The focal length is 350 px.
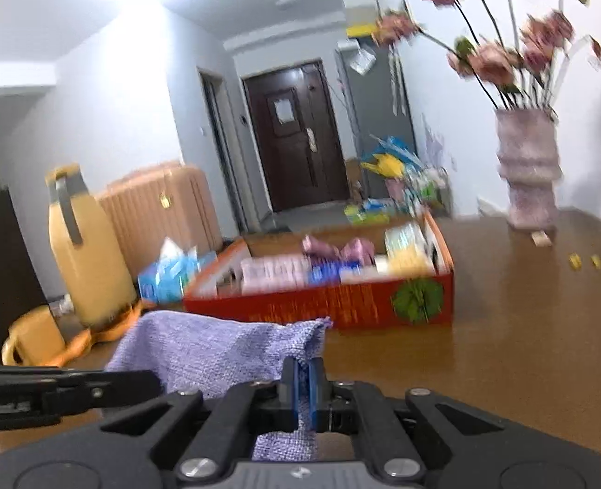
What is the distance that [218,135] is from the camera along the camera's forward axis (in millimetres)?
3844

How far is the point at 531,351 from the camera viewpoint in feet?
0.888

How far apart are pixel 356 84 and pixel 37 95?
133.79 inches

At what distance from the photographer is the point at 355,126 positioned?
3.009 metres

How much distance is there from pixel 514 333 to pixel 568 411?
0.401 feet

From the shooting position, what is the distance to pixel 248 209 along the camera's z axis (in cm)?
435.3

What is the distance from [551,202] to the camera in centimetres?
54.1

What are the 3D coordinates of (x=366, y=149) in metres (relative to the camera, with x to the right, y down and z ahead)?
(0.593, -0.876, 3.054)

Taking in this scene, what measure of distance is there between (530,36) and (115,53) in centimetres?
336.8

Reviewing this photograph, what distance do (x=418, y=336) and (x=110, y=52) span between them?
3.534 meters

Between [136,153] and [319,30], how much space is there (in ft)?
9.921

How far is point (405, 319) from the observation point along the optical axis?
359 millimetres

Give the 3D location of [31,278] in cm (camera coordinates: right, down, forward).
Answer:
(-53.8, 4.9, 53.5)

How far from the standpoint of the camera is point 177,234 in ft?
2.239

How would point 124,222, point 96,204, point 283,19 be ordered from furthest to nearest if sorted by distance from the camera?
1. point 283,19
2. point 124,222
3. point 96,204

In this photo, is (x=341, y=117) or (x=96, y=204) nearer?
(x=96, y=204)

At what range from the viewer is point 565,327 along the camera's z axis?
0.932 ft

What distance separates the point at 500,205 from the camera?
4.065 ft

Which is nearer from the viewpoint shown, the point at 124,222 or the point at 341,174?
the point at 124,222

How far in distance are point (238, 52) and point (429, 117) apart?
3448mm

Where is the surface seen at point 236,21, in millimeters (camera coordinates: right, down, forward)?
(-774, -2786, 3583)

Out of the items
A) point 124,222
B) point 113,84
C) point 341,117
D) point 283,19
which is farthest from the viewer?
point 341,117

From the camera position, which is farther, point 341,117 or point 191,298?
point 341,117
